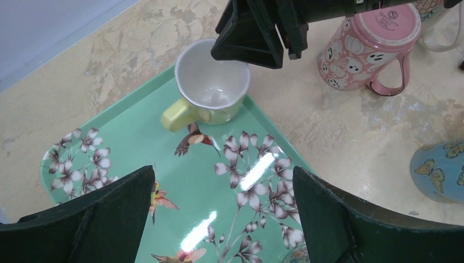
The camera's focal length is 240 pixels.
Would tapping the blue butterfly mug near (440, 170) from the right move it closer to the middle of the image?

Yes

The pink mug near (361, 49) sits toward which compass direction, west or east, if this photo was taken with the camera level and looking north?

East

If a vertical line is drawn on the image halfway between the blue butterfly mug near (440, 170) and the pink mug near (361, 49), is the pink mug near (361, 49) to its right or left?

Left

